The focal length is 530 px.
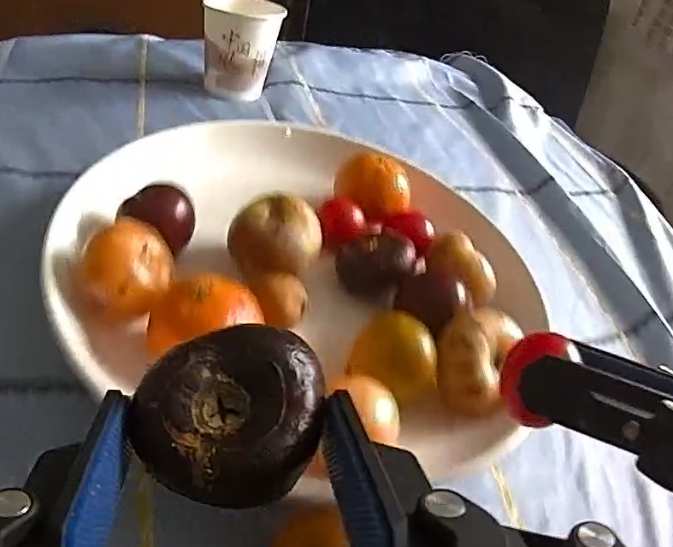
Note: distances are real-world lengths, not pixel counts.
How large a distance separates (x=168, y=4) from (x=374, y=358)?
1.171m

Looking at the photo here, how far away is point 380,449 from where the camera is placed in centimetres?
10.0

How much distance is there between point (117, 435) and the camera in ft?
0.333

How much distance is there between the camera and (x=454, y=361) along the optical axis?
21.9cm

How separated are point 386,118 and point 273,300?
321 mm

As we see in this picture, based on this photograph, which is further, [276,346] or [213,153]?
[213,153]

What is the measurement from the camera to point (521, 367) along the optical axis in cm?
15.9

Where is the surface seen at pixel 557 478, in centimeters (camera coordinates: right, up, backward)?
(11.7, -10.1, -23.8)

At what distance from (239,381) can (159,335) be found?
3.56 inches

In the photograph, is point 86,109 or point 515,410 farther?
point 86,109

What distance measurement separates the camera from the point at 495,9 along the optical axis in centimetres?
127.8

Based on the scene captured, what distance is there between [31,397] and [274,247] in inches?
5.16

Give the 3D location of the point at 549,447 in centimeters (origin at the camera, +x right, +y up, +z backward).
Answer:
(11.5, -8.9, -25.1)

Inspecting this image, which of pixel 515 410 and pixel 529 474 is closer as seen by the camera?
pixel 515 410

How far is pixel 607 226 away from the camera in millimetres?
453

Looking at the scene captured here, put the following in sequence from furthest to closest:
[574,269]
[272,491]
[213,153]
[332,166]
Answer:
[574,269] > [332,166] > [213,153] > [272,491]

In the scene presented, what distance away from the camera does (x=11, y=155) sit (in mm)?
307

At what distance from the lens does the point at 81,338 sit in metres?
0.183

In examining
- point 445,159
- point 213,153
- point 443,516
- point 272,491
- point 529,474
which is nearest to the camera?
point 443,516

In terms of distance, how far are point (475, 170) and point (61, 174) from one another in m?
0.343

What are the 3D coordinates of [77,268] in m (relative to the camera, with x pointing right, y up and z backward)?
(-0.114, 0.002, -0.214)

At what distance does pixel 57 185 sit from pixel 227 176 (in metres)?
0.109

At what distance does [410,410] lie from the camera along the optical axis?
0.756 ft
